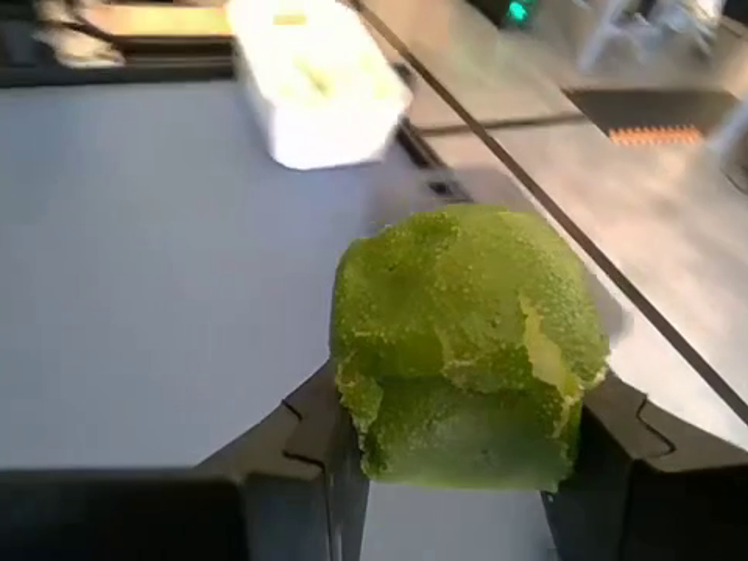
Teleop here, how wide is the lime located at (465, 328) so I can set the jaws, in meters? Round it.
0.04 m

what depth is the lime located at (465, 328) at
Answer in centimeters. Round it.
7 cm

